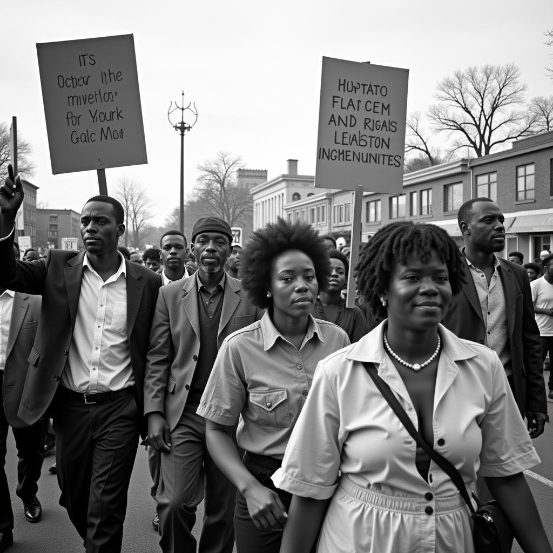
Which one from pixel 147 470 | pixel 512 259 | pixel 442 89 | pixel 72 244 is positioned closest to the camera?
pixel 147 470

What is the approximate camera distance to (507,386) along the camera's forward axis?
2084 millimetres

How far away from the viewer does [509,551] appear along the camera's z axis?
209 centimetres

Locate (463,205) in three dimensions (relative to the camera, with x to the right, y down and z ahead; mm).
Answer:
(1435, -545, 4578)

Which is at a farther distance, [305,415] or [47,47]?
[47,47]

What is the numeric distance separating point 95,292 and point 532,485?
14.0 ft

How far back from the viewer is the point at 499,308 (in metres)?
4.18

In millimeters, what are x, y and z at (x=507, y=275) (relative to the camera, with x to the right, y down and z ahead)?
(1635, -6, 4219)

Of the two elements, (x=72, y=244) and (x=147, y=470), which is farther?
(x=72, y=244)

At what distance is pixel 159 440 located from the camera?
365cm

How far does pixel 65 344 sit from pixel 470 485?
273cm

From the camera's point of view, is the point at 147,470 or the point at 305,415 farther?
the point at 147,470

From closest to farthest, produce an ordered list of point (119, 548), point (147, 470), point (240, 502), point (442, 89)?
point (240, 502) → point (119, 548) → point (147, 470) → point (442, 89)

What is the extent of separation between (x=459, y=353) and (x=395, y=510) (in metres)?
0.57

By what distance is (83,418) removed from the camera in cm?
379

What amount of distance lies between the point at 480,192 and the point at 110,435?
3240 centimetres

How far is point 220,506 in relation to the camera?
3768 mm

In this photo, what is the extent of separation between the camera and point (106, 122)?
15.8 ft

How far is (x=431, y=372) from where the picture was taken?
82.0 inches

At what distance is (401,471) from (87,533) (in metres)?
2.47

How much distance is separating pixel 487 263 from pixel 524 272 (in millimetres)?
323

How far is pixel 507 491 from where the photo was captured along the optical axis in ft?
6.79

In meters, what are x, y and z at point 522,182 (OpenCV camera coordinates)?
(12.12, -4.64, 29.42)
